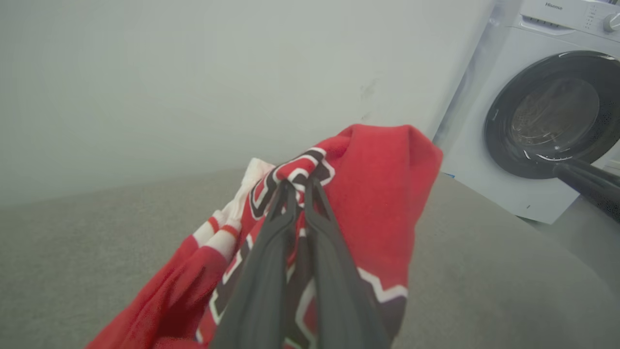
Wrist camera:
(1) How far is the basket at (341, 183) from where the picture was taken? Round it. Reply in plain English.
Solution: I'd need a view that shows the basket, and this one doesn't.
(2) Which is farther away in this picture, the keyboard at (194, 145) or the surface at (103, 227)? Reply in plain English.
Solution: The camera can't see the keyboard from here.
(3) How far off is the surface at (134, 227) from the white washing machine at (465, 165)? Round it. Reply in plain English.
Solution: Somewhere around 123 cm.
